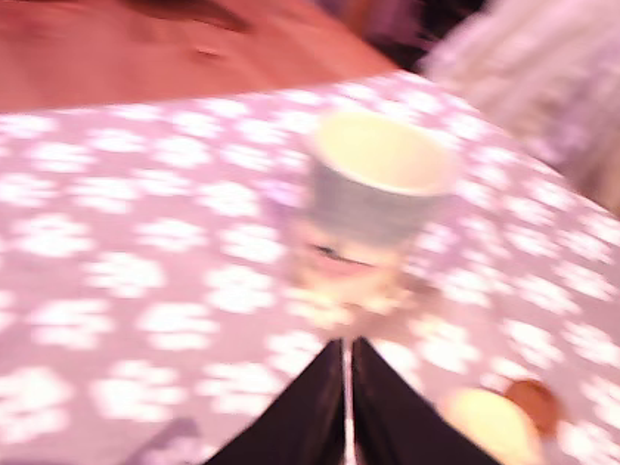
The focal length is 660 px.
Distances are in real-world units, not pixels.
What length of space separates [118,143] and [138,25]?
0.706 feet

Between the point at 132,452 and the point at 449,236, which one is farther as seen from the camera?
the point at 449,236

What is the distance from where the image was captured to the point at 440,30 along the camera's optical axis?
9.299 feet

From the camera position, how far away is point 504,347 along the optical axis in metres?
0.355

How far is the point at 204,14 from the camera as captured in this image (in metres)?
0.664

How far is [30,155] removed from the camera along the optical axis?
1.301 feet

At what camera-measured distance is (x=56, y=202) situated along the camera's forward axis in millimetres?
367

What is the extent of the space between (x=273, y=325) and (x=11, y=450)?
0.129 metres

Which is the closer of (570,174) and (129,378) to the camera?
(129,378)

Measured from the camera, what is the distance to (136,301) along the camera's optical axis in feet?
1.063

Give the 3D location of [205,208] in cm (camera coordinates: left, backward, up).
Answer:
(6.2, -39.8, 1.4)

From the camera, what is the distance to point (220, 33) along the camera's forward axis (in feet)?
2.080

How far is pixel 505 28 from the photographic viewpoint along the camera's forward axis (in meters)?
0.749

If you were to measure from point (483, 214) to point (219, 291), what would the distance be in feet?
0.666

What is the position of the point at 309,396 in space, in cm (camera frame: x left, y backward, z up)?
(0.0, -10.3, -2.5)

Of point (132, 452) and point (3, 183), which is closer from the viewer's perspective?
point (132, 452)

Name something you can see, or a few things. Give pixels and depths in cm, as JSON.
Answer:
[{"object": "cup", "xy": [380, 192], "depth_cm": 31.4}, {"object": "pale blob", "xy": [484, 425], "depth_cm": 26.1}]

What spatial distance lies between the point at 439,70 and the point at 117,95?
1.426ft
